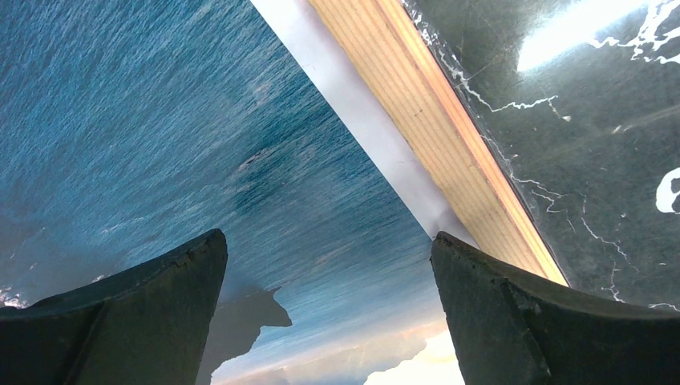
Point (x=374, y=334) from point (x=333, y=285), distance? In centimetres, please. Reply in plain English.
The estimated distance from point (x=333, y=285) to point (x=374, y=334) is 4.1 centimetres.
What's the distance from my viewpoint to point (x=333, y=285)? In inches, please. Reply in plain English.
From where the picture was taken, point (x=333, y=285) is about 6.8 inches away.
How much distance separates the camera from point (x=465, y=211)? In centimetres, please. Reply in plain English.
The depth of point (x=465, y=211) is 12.3 centimetres.
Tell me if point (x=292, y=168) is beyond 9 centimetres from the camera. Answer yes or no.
yes
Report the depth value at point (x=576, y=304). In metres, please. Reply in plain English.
From the viewpoint of this photo, point (x=576, y=304) is 0.072 metres away.
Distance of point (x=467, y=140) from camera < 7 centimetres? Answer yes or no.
no
